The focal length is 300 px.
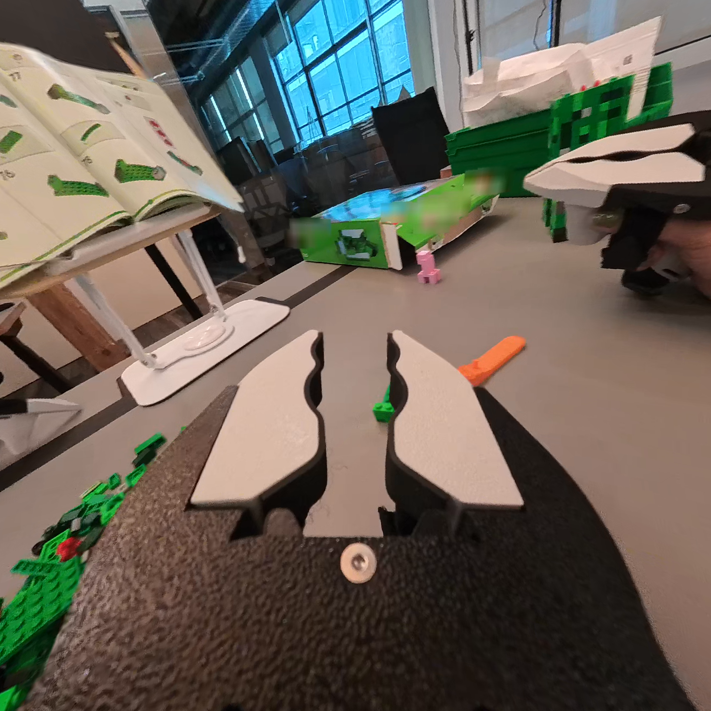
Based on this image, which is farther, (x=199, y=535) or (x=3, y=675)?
(x=3, y=675)

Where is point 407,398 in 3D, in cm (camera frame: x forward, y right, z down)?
(9.0, 1.6, 1.3)

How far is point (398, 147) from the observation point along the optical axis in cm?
126.6

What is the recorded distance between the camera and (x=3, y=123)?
0.25 m

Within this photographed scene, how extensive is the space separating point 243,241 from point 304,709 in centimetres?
394.6

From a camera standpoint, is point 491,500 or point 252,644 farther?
point 491,500

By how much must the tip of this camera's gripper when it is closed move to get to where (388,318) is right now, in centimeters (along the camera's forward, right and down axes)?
(20.5, 3.8, -3.4)

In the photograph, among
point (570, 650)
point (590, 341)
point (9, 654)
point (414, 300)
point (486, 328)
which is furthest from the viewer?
point (414, 300)

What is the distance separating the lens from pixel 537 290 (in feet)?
1.00

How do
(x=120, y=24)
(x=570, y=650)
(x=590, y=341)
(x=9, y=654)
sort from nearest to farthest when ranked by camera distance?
(x=570, y=650) → (x=9, y=654) → (x=590, y=341) → (x=120, y=24)

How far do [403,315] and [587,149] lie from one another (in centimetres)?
19.8

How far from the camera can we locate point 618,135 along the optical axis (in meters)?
0.21

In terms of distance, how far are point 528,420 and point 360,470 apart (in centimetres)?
11.3

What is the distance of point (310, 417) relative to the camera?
0.269 ft

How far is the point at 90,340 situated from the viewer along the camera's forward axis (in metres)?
1.95

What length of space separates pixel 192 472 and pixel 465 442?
2.59 inches

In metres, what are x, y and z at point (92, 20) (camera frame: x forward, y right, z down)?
(0.362, -0.319, -0.406)

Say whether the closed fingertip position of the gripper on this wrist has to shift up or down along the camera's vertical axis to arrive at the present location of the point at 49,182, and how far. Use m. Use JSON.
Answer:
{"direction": "up", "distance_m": 0.143}

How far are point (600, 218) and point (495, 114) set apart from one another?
46.5 centimetres

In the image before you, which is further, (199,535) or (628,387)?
(628,387)

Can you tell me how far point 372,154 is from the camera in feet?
11.85

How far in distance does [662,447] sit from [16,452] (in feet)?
1.84

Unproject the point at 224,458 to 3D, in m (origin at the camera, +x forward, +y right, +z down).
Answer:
(0.071, -0.031, 0.024)

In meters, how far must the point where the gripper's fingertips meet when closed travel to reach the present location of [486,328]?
0.18

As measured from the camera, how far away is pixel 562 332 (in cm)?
24.6

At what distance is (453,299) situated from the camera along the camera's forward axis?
0.34 metres

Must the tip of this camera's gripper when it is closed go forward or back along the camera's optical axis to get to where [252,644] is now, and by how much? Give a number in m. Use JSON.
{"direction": "back", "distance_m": 0.103}
